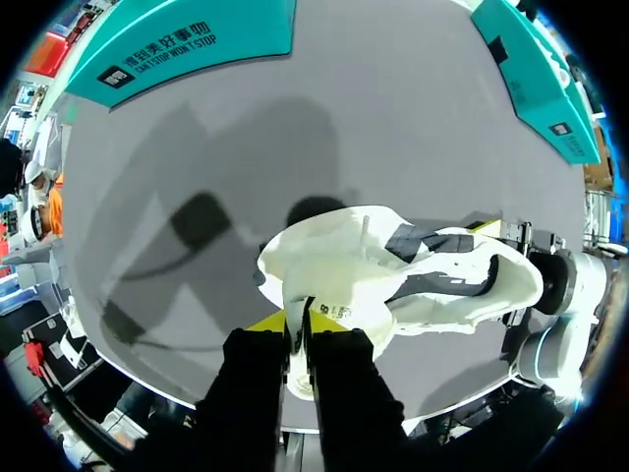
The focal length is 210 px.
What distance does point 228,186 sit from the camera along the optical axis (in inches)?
8.59

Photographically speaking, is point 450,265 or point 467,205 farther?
point 467,205

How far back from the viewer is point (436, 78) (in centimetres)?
18.3

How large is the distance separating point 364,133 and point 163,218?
26.9 cm

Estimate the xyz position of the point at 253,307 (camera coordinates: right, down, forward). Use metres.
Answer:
(-0.066, 0.087, 0.236)

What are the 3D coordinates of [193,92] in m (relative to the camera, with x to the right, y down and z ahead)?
(-0.156, -0.195, 0.203)

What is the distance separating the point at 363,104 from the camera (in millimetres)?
198

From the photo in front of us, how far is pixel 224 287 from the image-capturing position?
0.235 m

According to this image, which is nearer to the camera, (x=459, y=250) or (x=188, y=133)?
(x=459, y=250)

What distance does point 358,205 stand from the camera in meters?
0.214

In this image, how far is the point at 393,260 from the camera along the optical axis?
0.183 metres

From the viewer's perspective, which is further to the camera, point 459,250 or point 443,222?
point 443,222

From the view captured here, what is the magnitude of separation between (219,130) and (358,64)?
0.191m

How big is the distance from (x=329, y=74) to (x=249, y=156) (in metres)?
0.141

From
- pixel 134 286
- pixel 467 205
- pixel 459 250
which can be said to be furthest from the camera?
pixel 134 286

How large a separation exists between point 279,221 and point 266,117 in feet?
0.396

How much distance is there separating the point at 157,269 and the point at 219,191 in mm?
152

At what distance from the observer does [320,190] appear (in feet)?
0.702

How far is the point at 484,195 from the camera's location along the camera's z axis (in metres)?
0.202

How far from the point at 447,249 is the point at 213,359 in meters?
0.347

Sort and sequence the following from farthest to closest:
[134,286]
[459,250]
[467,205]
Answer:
1. [134,286]
2. [467,205]
3. [459,250]

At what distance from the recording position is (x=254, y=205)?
0.220 metres

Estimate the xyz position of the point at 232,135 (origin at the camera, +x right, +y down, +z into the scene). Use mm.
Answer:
(-86, -115, 210)
